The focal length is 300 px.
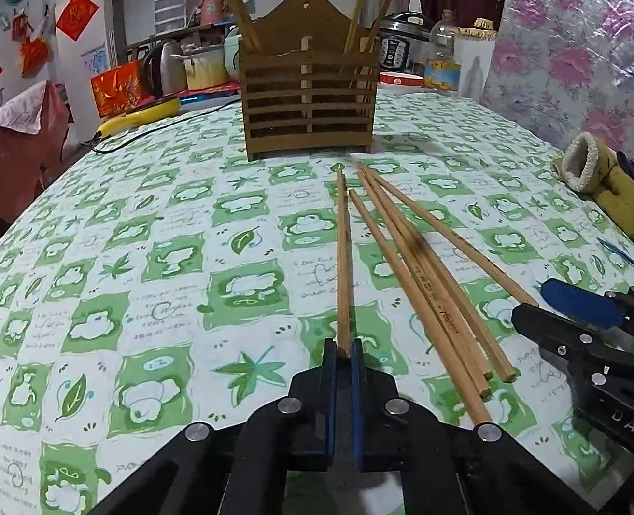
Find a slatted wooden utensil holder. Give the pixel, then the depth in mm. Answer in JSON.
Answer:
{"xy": [308, 94], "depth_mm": 276}

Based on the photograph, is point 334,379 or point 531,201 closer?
point 334,379

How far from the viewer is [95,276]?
0.545 feet

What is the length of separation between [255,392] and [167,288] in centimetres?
8.6

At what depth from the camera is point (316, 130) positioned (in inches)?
12.02

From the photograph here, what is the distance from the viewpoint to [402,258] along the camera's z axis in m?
0.178

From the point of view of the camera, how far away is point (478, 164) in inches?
12.10

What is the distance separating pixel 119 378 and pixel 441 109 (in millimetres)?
688

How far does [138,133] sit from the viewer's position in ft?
1.604

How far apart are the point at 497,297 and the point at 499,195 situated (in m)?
0.151

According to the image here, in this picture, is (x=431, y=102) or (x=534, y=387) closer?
(x=534, y=387)

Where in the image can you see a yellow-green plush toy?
[632, 215]

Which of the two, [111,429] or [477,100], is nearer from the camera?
[111,429]

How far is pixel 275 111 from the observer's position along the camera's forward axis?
281 millimetres

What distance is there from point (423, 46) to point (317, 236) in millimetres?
983

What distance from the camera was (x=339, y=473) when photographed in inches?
3.32

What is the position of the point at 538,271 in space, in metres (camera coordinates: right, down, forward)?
(0.154, 0.007, 0.166)

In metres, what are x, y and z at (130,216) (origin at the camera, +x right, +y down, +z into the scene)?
(-0.168, -0.039, 0.227)

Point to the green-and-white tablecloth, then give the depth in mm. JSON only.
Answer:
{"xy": [149, 258], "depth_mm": 180}

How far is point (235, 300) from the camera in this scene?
6.00 inches
